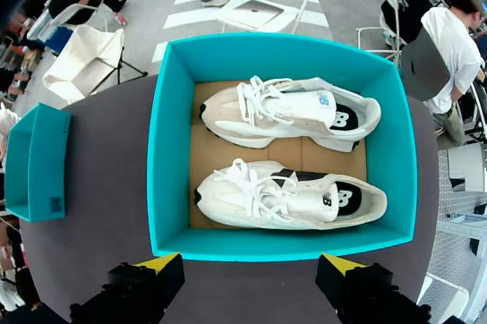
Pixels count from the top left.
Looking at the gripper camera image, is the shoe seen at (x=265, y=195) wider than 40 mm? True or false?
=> true
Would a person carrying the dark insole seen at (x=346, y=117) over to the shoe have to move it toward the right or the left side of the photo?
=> left
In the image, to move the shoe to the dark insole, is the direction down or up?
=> up
